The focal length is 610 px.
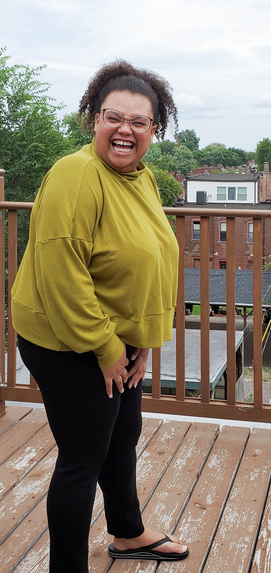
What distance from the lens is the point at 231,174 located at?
4728cm

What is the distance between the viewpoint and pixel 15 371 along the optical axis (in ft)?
9.78

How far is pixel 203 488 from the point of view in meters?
2.25

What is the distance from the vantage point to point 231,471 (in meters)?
2.39

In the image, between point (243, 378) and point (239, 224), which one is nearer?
point (239, 224)

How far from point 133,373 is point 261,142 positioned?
67.7 meters

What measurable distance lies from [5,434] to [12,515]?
2.30 ft

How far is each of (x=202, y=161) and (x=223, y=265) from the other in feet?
93.1

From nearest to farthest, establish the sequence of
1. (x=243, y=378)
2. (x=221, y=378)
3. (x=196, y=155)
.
(x=221, y=378)
(x=243, y=378)
(x=196, y=155)

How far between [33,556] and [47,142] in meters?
17.3

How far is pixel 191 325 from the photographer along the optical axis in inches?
816

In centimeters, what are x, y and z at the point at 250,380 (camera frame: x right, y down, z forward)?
(499, 409, 2624)

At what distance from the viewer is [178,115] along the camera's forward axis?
167 centimetres

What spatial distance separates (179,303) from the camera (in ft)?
8.98

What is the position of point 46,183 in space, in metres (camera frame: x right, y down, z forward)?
(-0.20, -0.23, 1.36)

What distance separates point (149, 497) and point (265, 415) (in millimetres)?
811

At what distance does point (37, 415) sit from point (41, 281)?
1725 millimetres

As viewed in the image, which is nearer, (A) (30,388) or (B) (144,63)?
(B) (144,63)

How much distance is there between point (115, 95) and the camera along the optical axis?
144 cm

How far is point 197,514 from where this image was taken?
207cm

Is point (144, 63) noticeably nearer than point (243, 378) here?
Yes

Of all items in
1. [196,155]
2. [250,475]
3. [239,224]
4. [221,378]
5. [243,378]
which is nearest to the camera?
[250,475]

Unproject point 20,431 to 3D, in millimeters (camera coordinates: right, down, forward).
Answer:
(-525, 664, 2743)
